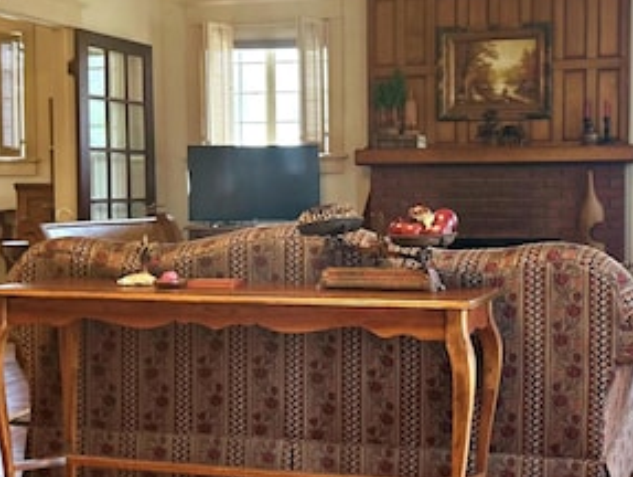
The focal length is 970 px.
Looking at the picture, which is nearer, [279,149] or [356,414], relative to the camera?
[356,414]

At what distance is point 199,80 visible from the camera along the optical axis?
843 cm

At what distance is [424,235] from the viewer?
296 cm

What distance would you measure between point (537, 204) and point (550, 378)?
174 inches

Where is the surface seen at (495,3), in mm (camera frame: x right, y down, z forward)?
(1397, -1836, 7445)

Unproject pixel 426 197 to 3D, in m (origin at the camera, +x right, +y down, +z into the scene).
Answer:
(0.88, -0.32, 7.59)

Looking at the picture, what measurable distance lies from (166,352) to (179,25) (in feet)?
18.3

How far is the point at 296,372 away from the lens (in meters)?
3.31

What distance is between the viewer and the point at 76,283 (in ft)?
11.1

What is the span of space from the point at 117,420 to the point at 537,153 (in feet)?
14.6

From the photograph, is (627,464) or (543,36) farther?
(543,36)

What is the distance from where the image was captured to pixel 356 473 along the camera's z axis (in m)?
3.24

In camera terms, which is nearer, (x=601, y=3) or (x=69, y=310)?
(x=69, y=310)

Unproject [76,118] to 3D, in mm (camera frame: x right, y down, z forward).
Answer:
(-1785, -901, 7410)

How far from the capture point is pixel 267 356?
132 inches

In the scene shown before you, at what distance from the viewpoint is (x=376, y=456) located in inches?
127

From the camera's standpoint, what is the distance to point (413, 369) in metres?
3.16

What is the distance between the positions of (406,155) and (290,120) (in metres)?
1.23

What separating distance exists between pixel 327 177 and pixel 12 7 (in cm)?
273

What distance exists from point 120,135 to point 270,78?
4.41 ft

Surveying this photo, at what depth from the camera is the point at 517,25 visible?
24.3ft
